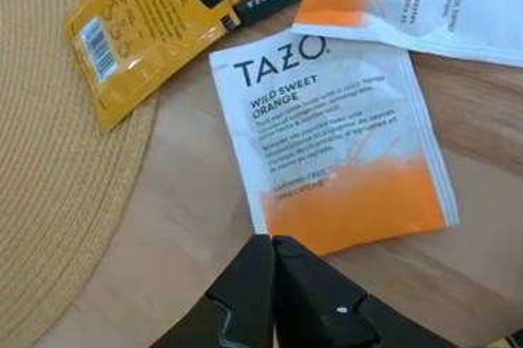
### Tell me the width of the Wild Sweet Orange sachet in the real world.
I'd say 0.06 m.

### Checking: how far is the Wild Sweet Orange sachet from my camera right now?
Roughly 0.15 m from the viewpoint.

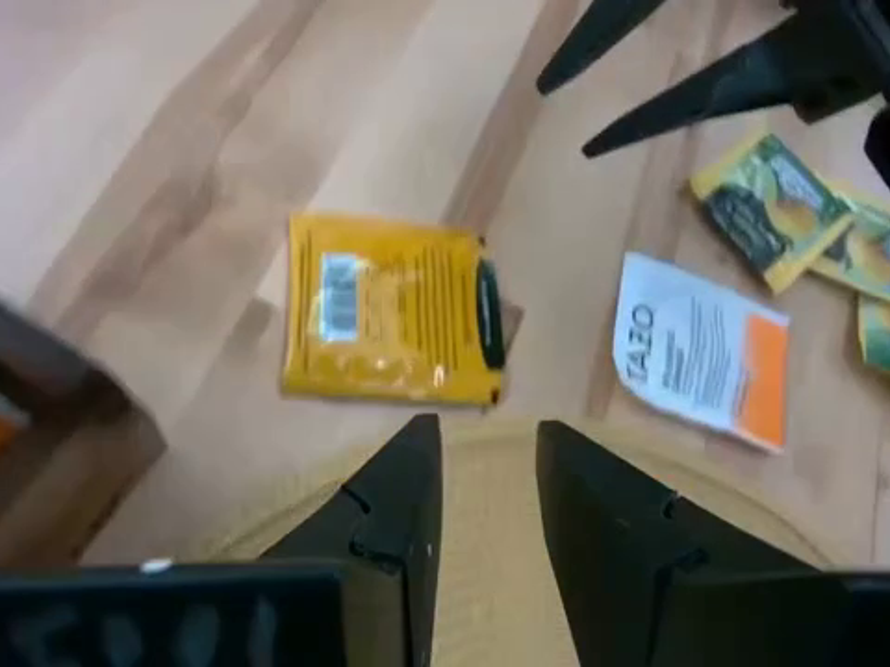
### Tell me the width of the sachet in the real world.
I'd say 0.08 m.

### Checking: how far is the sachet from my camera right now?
Roughly 0.20 m from the viewpoint.

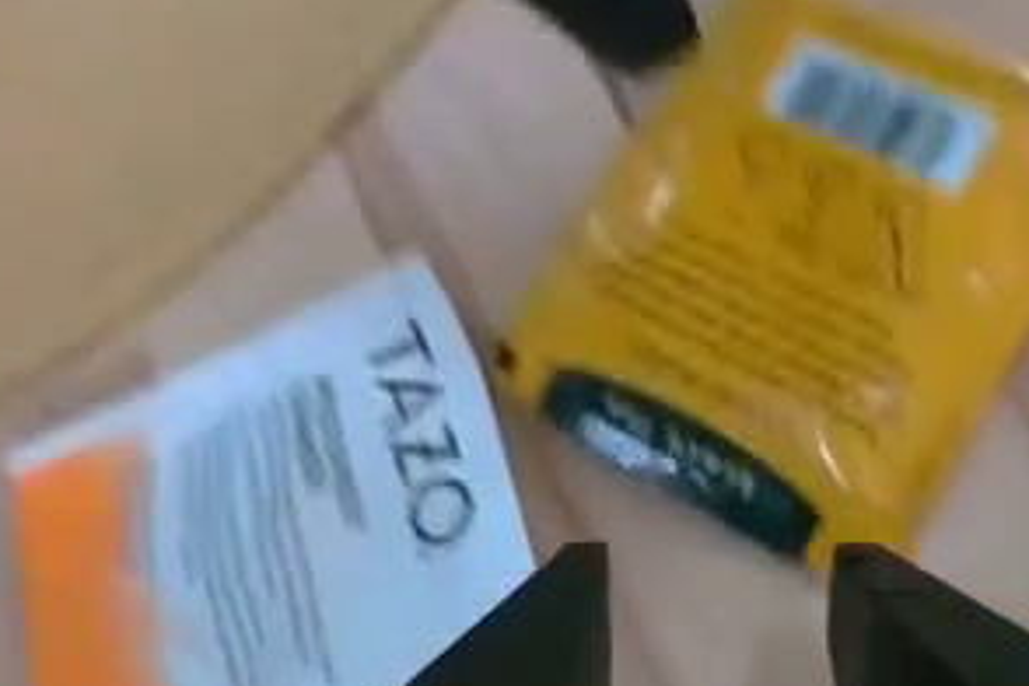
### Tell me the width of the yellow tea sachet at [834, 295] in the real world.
I'd say 0.06 m.

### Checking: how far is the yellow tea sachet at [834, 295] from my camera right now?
Roughly 0.15 m from the viewpoint.

